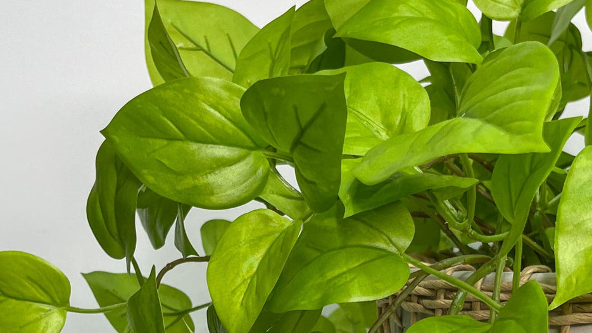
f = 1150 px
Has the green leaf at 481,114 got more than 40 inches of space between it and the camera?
No

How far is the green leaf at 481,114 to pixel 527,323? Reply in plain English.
~3.3 inches

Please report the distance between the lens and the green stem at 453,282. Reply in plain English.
The green stem at 453,282 sits about 19.5 inches away.

